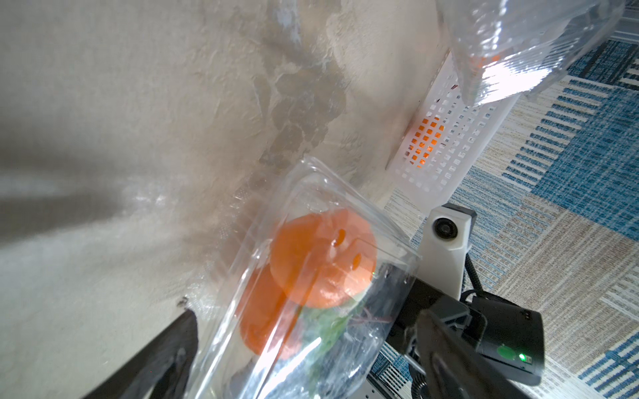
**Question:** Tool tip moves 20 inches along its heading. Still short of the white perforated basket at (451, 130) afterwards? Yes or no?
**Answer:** no

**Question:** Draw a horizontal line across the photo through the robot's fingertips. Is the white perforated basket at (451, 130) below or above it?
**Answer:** above

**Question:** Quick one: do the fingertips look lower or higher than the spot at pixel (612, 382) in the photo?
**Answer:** higher

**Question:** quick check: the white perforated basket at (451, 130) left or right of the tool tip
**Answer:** right

